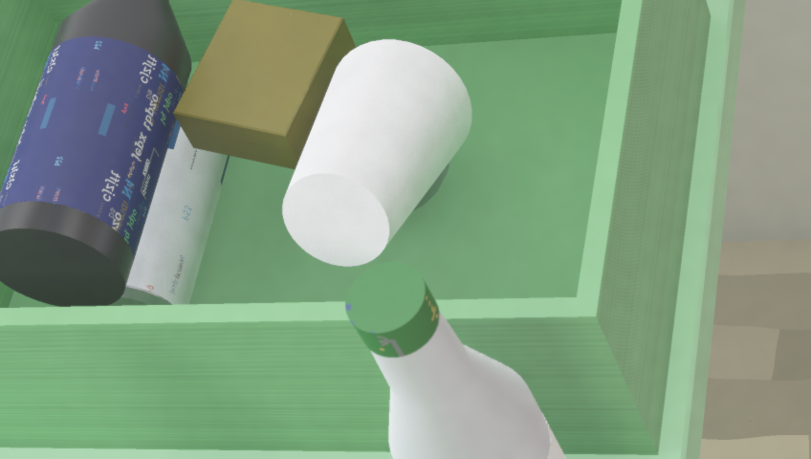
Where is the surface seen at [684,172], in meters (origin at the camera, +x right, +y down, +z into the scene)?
(0.137, -0.028, 0.944)

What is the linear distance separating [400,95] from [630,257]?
130 millimetres

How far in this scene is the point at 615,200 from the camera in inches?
32.24

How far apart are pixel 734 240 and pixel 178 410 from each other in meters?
0.892

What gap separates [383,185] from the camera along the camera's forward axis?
0.841 m

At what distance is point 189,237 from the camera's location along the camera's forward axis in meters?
0.992

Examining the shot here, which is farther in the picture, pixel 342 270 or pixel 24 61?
pixel 24 61

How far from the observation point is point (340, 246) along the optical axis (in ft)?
2.809

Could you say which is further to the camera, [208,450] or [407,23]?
[407,23]

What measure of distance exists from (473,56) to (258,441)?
0.821 ft

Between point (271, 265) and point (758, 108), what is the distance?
2.173 ft

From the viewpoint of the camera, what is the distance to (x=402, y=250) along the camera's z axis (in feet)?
3.239

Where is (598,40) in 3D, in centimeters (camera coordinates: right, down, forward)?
(10.3, -10.1, 102.6)

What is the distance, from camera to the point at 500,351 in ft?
2.698

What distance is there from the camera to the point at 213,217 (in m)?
1.041

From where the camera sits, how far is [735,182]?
64.76 inches

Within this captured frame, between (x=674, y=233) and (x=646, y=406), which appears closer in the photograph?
(x=646, y=406)
